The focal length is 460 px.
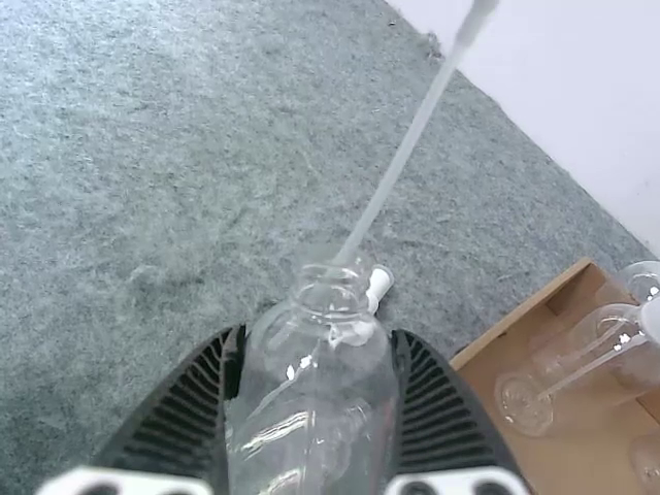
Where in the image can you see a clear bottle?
[308,414]

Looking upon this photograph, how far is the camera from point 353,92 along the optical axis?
41.3 cm

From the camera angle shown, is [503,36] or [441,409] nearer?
[441,409]

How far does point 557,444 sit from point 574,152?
0.917 ft

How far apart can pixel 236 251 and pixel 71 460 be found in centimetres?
13.2

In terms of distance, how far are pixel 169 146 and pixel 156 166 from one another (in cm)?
2.0

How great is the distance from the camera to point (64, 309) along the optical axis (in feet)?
0.756

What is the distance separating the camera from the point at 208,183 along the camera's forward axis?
0.990 feet

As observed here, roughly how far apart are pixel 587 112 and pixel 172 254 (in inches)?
14.94

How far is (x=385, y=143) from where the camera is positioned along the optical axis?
0.390 meters

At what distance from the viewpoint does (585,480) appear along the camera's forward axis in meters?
0.268

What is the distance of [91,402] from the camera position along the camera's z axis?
8.35 inches

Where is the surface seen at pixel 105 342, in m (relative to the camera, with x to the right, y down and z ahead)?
(-0.114, 0.046, 0.228)

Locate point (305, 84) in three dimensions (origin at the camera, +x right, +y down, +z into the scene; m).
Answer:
(-0.029, -0.139, 0.394)

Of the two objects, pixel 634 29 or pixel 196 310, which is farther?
pixel 634 29

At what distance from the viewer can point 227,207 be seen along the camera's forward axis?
29.6 centimetres

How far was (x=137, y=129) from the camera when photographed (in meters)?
0.308

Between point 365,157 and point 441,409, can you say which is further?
point 365,157
